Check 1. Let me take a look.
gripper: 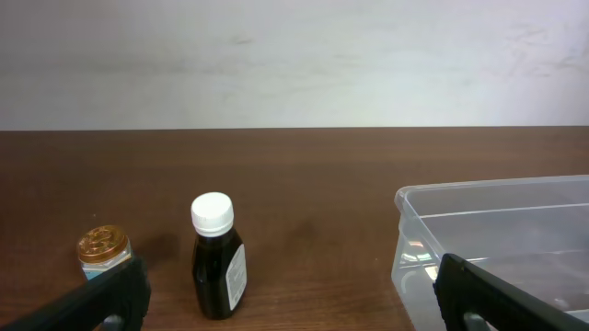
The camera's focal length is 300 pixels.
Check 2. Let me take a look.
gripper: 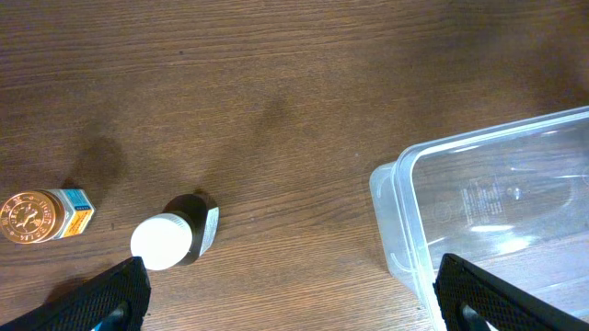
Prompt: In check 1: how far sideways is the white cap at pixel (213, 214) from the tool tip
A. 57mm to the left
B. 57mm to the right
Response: A

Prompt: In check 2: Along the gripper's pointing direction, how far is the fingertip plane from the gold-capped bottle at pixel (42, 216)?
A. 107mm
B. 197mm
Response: A

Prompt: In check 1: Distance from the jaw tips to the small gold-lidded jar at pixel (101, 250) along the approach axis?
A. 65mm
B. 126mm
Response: B

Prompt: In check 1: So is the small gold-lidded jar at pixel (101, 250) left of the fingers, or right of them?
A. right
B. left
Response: B

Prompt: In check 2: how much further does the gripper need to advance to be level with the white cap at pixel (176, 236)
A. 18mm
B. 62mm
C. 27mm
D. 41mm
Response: B

